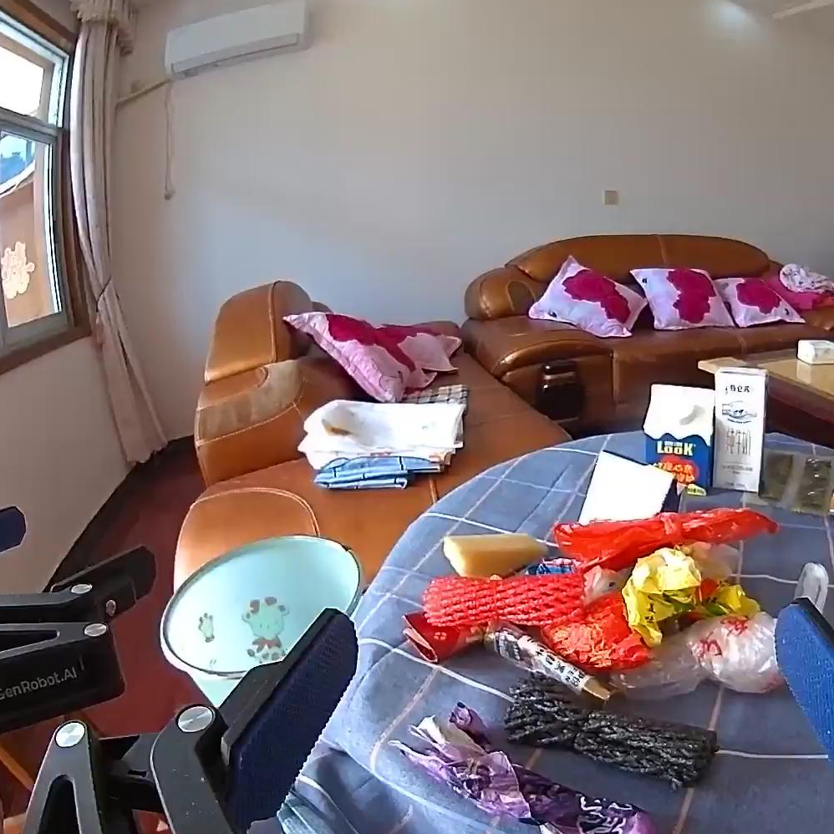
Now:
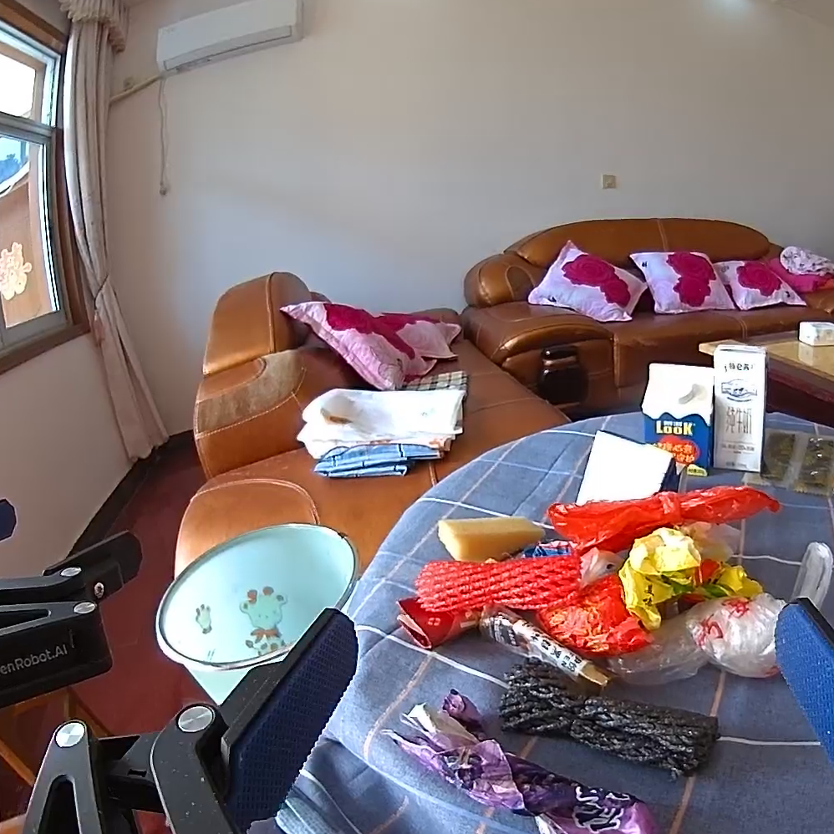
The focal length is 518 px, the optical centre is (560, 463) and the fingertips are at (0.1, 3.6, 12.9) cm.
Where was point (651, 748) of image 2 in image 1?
[652, 761]
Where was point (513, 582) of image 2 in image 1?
[518, 598]
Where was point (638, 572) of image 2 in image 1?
[641, 590]
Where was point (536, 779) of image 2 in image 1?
[542, 789]
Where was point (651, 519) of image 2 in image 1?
[653, 539]
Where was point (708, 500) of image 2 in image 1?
[708, 521]
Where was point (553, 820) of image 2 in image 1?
[558, 829]
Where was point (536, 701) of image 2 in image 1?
[541, 714]
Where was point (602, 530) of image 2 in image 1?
[606, 549]
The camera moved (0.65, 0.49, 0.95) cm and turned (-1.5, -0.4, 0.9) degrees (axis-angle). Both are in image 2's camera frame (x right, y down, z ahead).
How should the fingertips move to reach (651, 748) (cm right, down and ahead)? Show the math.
Same point in image 1: (652, 761)
Lens distortion: too large to triangulate
Estimated depth ~ 23.0 cm
Right of the camera ~ 4.6 cm
Down from the camera ~ 14.4 cm
Offset = (right, down, depth) - fingertips = (4.6, 14.4, 23.0) - (0.1, 3.6, 12.9) = (4.5, 10.8, 10.1) cm
Between the fingers? no
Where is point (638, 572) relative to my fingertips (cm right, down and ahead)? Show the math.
Same point in image 1: (641, 590)
Lens distortion: small
With the camera's turn undone = (641, 590) rotated by (1.5, 0.4, -0.9) degrees = (646, 575)
Shift in x = 646 - 638 = 8 px, too small to triangulate
Estimated depth ~ 30.7 cm
Right of the camera ~ 4.8 cm
Down from the camera ~ 6.6 cm
Offset = (right, down, depth) - fingertips = (4.8, 6.6, 30.7) - (0.1, 3.6, 12.9) = (4.7, 3.0, 17.8) cm
Between the fingers? no
